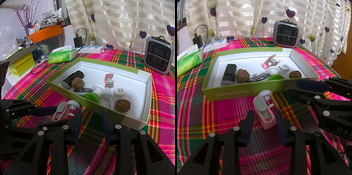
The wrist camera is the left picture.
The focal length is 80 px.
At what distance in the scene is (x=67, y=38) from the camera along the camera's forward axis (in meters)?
0.562

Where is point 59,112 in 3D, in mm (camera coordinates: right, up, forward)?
(-52, -46, 142)

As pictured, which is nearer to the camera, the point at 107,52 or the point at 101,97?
the point at 101,97

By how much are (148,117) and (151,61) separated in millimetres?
244

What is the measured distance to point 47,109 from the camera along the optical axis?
0.467 ft

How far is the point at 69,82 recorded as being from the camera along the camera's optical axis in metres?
0.211

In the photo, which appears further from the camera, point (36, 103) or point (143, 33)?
point (143, 33)

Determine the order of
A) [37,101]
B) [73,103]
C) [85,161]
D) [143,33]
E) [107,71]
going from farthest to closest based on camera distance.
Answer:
[143,33] → [107,71] → [37,101] → [73,103] → [85,161]

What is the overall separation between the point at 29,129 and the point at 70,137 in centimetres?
4.8

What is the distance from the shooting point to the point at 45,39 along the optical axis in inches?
16.73

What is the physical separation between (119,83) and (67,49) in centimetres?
29.2

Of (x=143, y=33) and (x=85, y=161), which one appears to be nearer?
(x=85, y=161)

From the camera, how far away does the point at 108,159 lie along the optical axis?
3.41 inches

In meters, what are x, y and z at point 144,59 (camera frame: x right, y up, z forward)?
(0.224, 0.113, 0.257)

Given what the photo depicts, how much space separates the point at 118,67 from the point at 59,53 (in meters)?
0.295

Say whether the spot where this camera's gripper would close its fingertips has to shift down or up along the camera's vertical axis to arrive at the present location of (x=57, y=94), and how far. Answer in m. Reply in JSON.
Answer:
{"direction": "up", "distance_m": 0.022}

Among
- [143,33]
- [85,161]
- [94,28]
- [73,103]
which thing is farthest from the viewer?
[94,28]

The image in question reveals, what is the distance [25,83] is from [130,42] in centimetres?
57.7

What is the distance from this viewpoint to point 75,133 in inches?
2.85

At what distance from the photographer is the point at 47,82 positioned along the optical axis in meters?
0.207

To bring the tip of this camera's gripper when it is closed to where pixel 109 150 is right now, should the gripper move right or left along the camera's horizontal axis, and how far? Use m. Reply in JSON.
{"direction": "right", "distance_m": 0.026}

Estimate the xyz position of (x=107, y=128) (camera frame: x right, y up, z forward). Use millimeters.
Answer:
(20, -42, 75)

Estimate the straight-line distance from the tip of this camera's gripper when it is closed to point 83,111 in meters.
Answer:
0.038

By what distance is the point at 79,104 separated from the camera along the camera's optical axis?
6.41 inches

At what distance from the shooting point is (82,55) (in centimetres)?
40.6

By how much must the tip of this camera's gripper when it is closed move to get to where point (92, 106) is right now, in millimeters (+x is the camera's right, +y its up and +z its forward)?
(3, 8, 14)

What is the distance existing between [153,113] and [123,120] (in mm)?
81
